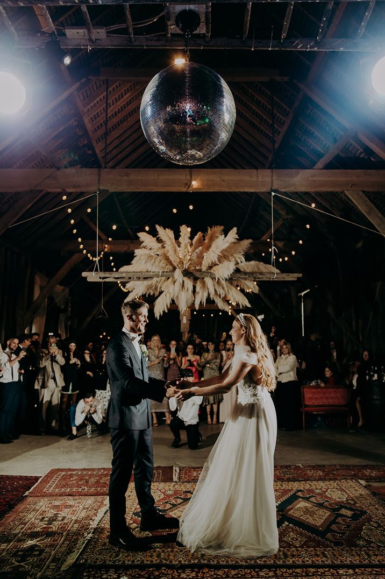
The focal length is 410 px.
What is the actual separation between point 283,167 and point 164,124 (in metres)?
6.89

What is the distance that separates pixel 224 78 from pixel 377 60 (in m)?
3.83

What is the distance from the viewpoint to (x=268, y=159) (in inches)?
345

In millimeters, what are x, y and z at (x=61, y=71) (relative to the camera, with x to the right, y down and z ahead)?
(-1854, -3080, 5738)

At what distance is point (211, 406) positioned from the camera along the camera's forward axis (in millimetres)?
8000

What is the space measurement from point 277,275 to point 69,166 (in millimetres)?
5190

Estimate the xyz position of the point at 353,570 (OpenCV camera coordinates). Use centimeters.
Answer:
(102, 178, 258)

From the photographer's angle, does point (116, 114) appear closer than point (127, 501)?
No

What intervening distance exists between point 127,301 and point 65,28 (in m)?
1.99

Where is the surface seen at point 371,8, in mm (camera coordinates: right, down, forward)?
(1162, -1816, 2625)

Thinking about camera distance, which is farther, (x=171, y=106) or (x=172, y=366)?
(x=172, y=366)

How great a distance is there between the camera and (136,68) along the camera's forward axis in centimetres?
621

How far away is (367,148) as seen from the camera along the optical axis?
6703 mm

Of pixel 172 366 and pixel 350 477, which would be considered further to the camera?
pixel 172 366

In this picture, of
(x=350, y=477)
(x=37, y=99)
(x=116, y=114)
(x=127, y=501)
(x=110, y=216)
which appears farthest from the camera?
(x=110, y=216)

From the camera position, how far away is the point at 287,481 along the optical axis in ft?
14.3

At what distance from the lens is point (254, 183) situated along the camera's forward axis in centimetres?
627

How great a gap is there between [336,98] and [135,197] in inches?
250

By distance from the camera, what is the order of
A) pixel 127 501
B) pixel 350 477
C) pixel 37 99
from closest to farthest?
1. pixel 127 501
2. pixel 350 477
3. pixel 37 99

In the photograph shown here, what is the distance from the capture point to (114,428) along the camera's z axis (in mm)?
2975

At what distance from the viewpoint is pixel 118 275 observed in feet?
17.7

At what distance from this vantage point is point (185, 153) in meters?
2.54

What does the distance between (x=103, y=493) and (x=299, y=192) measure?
7.38 meters
